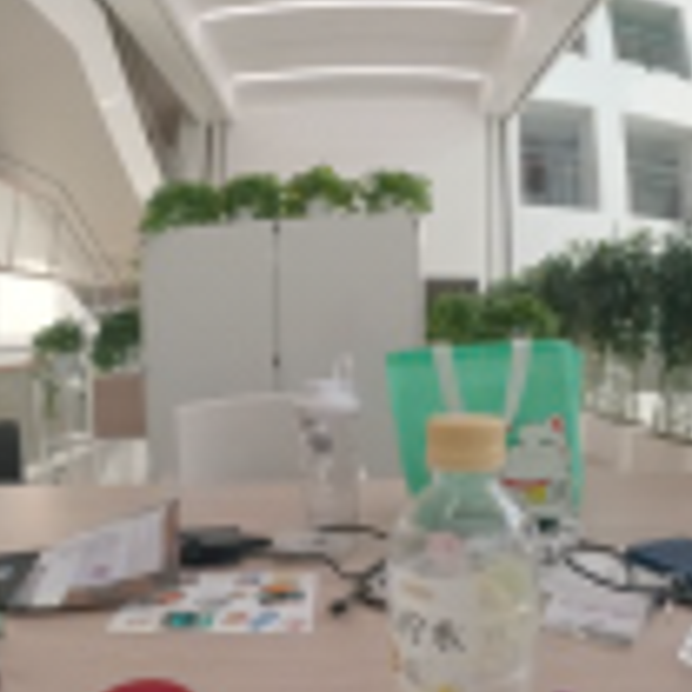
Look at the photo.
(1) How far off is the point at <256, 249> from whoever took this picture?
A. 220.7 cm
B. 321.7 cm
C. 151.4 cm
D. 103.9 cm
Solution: B
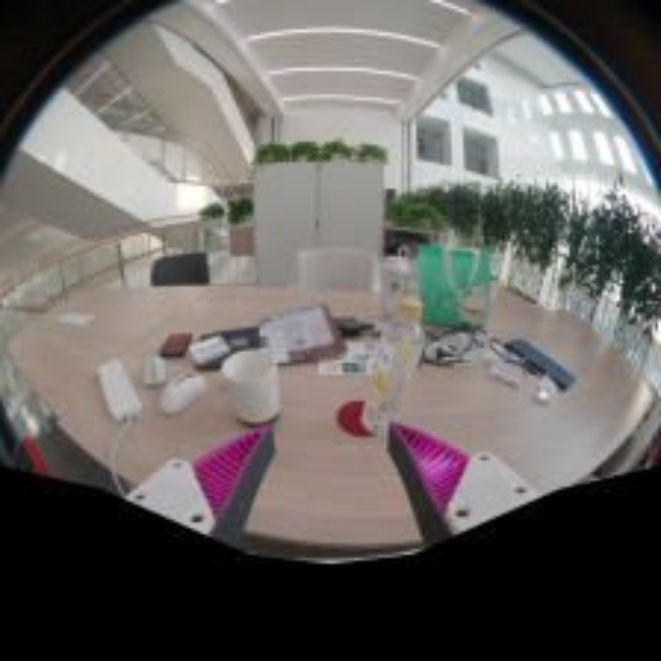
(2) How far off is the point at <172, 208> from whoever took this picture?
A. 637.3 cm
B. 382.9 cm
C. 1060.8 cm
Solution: B
